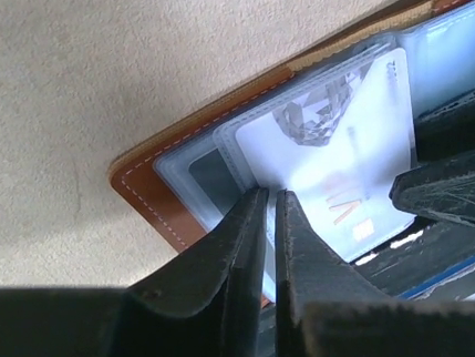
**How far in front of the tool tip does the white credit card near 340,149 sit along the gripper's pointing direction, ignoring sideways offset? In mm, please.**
13mm

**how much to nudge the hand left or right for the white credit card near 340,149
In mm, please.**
22mm to the right

